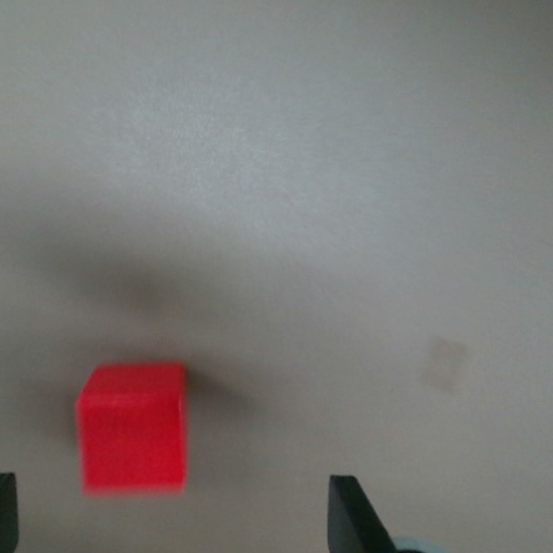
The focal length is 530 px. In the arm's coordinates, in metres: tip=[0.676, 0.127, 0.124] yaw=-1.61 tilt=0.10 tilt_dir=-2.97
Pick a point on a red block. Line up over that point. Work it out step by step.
Red block: at (131, 403)
Spot straight below the gripper: (182, 376)
Error right in the image ≈ -0.023 m
Error up in the image ≈ -0.006 m
Image right, in the arm's axes = (cos(yaw), sin(yaw)) = (cos(-1.61), sin(-1.61)) = (-0.039, -0.999)
Image up, in the arm's axes = (-sin(yaw), cos(yaw)) = (0.999, -0.039)
Move = error right × image right + error up × image up = -0.023 × (-0.039, -0.999) + (-0.006) × (0.999, -0.039) = (-0.005, 0.023) m
New position = tip + move = (0.676, 0.127) + (-0.005, 0.023) = (0.671, 0.150) m
Distance to move = √((-0.005)² + 0.023²) = 0.024 m
Lined up already (within 0.02 m)? 0.024 ≥ 0.02, so no
